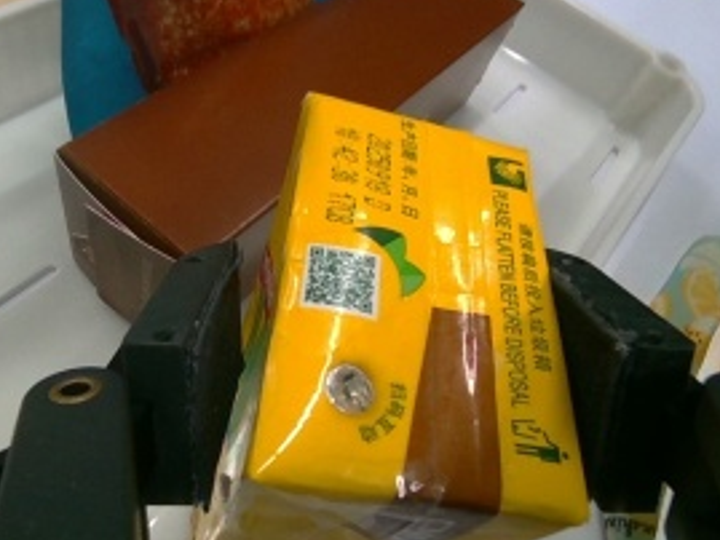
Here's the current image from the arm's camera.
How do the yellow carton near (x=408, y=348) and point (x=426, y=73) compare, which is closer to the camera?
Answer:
The yellow carton near (x=408, y=348).
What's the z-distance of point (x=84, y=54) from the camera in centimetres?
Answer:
16.6 cm.
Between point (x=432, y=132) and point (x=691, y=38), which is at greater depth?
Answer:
Point (x=691, y=38).
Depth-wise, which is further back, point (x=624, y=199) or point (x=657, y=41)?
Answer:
Point (x=657, y=41).
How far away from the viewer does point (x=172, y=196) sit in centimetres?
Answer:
13.7 cm.
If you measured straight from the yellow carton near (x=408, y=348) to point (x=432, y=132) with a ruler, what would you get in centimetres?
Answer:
4.2 cm.
